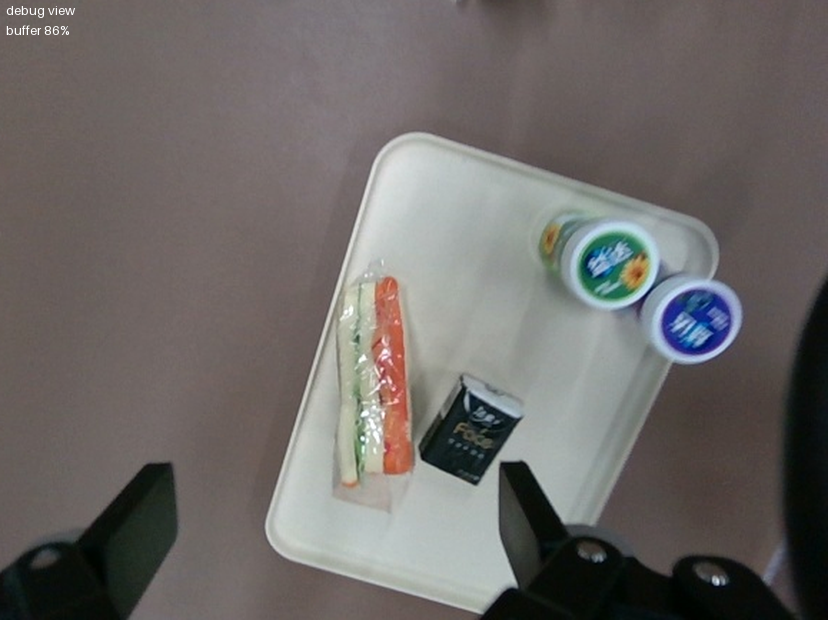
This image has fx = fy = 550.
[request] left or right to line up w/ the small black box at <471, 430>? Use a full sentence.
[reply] To bring the tool in line with the small black box at <471, 430>, nudge it right.
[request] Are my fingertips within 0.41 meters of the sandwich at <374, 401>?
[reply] Yes
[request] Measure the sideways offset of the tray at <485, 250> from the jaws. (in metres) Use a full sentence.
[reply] Taken left-right from the claw, the tray at <485, 250> is located 0.091 meters to the right.
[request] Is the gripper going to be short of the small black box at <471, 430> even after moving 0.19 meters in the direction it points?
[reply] Yes
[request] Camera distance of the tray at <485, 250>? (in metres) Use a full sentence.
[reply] The distance from the camera to the tray at <485, 250> comes out to 0.421 meters.
